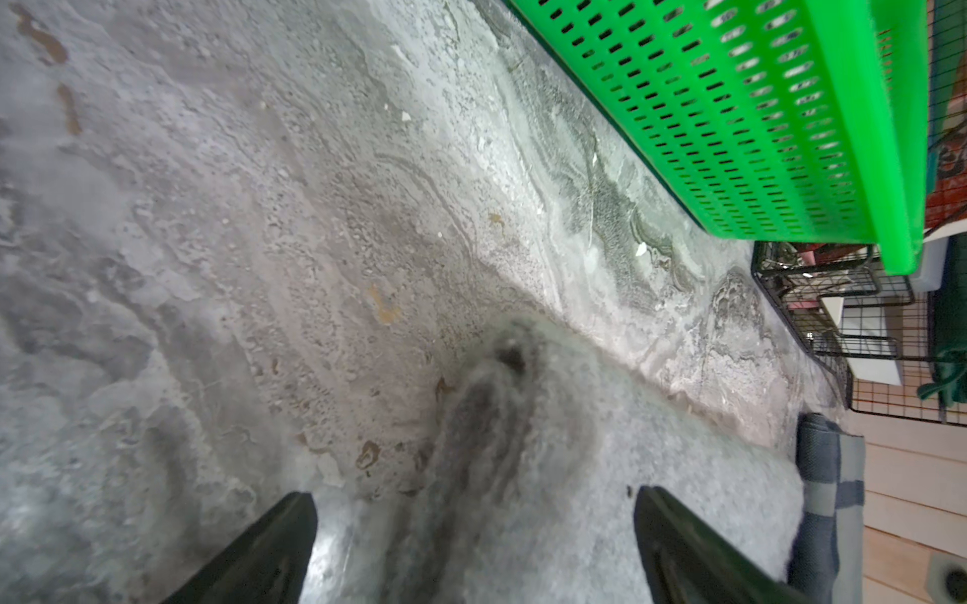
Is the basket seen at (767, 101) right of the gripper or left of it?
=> Right, I think.
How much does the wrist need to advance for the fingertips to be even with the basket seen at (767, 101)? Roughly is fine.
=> About 9 cm along the axis.
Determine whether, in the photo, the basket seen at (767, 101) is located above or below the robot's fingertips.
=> In the photo, the basket seen at (767, 101) is above the robot's fingertips.
